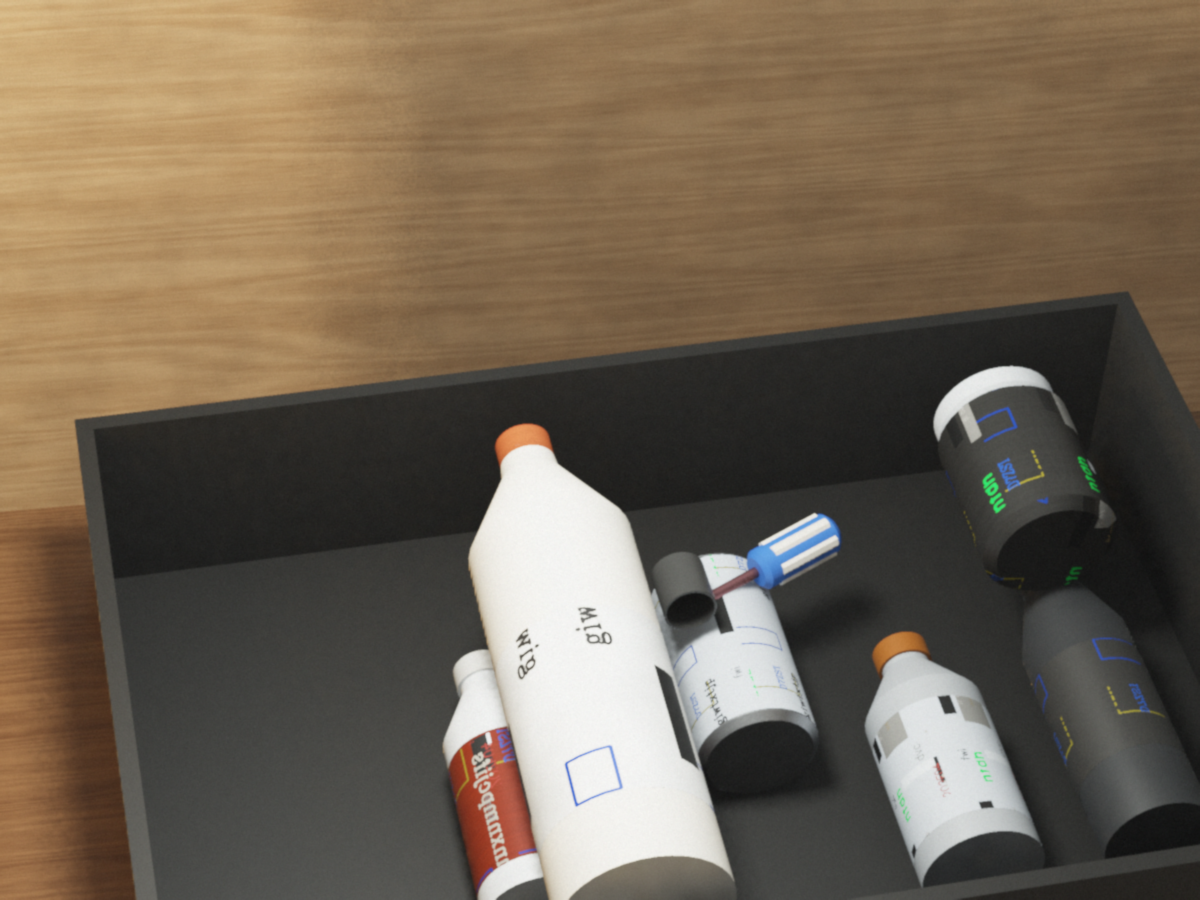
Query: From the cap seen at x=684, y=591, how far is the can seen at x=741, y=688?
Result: Approx. 6 cm
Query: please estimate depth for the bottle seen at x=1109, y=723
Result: Approx. 157 cm
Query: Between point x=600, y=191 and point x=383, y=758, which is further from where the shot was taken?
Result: Point x=600, y=191
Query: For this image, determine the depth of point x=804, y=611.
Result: Approx. 170 cm
